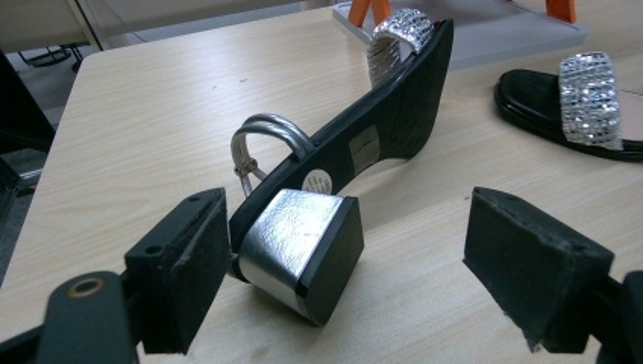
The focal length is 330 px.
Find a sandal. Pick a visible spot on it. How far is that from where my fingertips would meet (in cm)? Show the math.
Where the fingertips would meet: at (349, 204), depth ≈ 11.4 cm
Sandal: at (570, 108), depth ≈ 23.9 cm
Ahead = object depth - fingertip depth = 23.9 - 11.4 = 12.5 cm
Right of the fingertips ≈ 17.3 cm
Down from the fingertips ≈ -6.2 cm
Total distance = sqrt(ahead^2 + right^2 + down^2) = sqrt(12.5^2 + 17.3^2 + (-6.2)^2) = 22.2 cm
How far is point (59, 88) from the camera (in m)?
1.756
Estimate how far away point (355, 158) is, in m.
0.192
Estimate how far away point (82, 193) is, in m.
0.245
